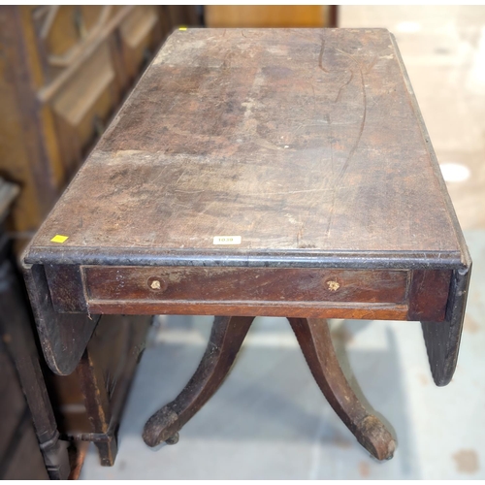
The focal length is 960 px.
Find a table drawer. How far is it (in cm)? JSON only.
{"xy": [252, 291], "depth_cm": 127.5}
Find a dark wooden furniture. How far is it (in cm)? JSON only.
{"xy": [257, 211], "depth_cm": 129.9}
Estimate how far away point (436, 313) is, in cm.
127.3
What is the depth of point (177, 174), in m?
1.391
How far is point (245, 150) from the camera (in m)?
1.444
